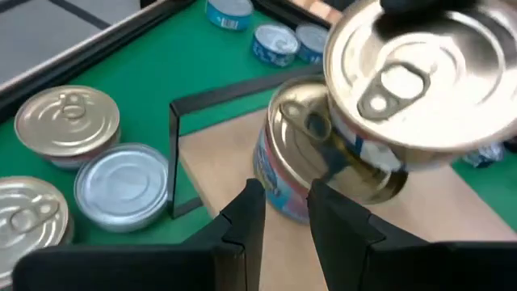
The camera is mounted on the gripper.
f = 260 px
Can you tell me the distance from the gripper's fingers to the gold-lidded tin @ (295, 158)? I need it in centimetres.
=> 2.7 cm
